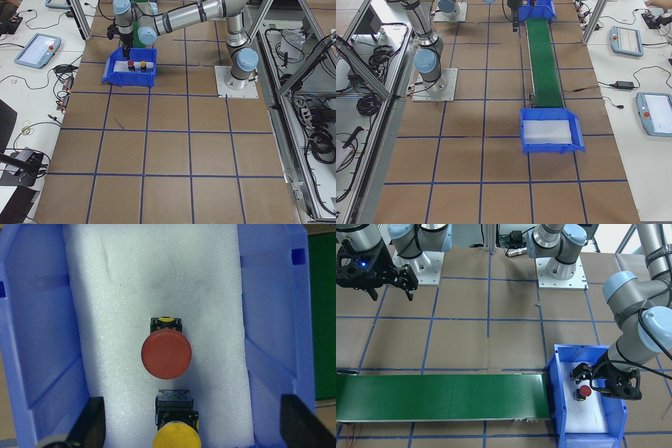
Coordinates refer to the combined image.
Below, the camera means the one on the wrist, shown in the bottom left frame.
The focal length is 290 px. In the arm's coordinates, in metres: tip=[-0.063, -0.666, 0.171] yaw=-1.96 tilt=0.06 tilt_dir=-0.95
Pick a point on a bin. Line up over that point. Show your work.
Bin: at (30, 305)
Spot straight below the gripper: (182, 370)
Offset right in the image: about -0.109 m
Offset up in the image: about 0.053 m
Image right, in the arm's axes = (cos(yaw), sin(yaw)) = (cos(-1.96), sin(-1.96)) = (-0.379, -0.925)
Image up, in the arm's axes = (-sin(yaw), cos(yaw)) = (0.925, -0.379)
Move = offset right * image right + offset up * image up = -0.109 * (-0.379, -0.925) + 0.053 * (0.925, -0.379) = (0.090, 0.081) m
New position = tip + move = (-0.063, -0.666) + (0.090, 0.081) = (0.027, -0.585) m
Length of the move = sqrt(0.090^2 + 0.081^2) = 0.121 m
Lined up to begin with (within 0.02 m)? 0.121 >= 0.02, so no
